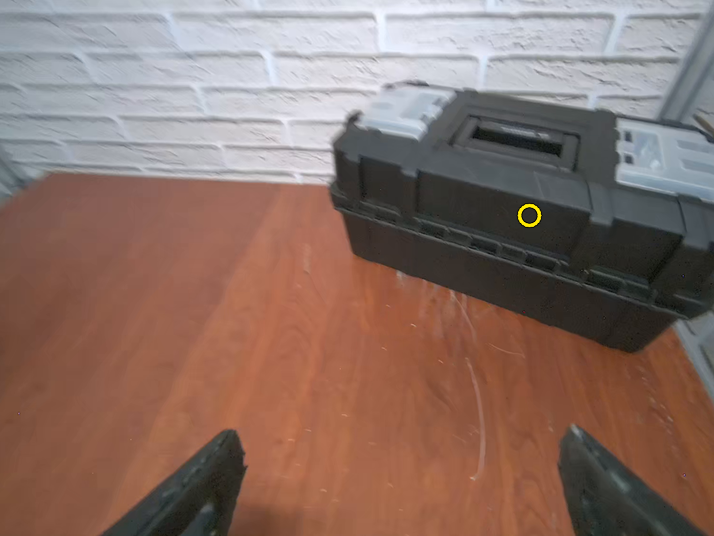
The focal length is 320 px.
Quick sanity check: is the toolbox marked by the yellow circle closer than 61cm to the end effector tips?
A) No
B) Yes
B
